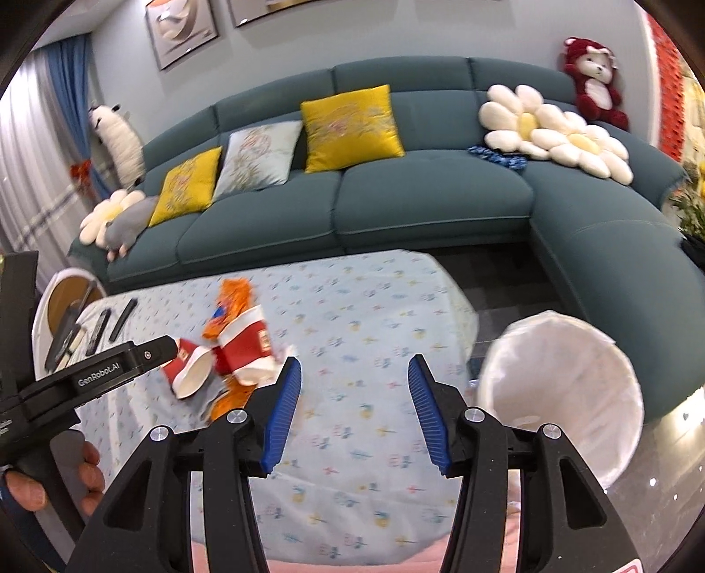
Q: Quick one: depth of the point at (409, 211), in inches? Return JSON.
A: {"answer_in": 31.7}
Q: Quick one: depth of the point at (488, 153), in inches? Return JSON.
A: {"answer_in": 34.8}
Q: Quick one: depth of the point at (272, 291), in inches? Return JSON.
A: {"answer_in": 19.9}
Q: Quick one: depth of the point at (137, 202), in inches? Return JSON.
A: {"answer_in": 46.2}
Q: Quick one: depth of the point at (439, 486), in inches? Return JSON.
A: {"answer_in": 8.9}
